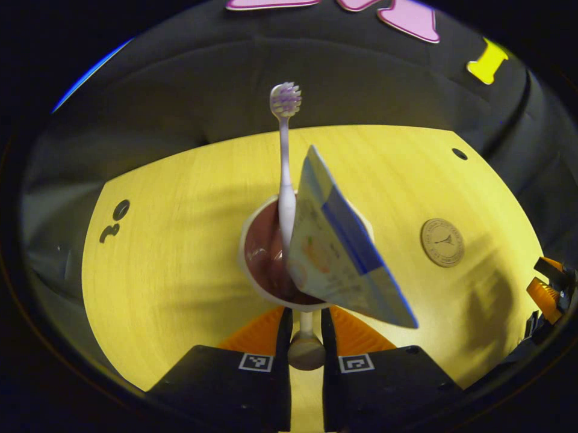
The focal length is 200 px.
Any cup in view?
=> Yes
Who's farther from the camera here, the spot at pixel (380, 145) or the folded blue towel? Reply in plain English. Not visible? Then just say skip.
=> skip
